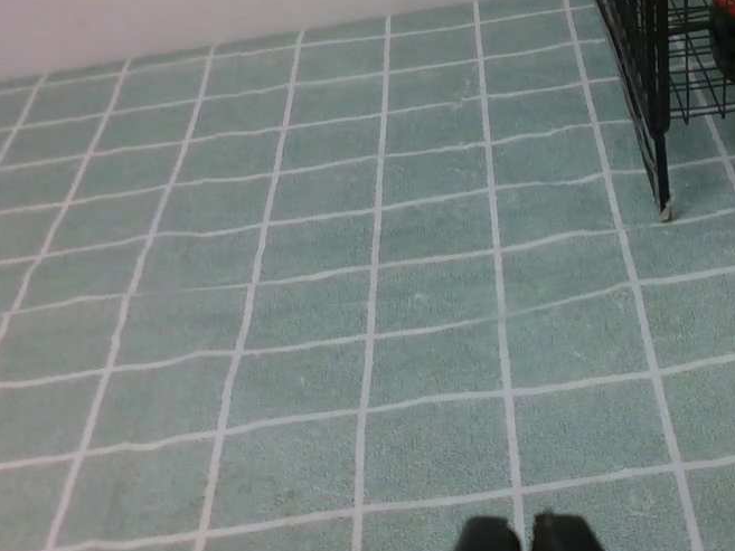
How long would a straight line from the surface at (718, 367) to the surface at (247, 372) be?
15.6 cm
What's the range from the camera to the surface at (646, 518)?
26.6 cm
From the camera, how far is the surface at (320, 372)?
34.0 cm
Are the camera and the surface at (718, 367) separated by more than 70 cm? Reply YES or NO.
NO
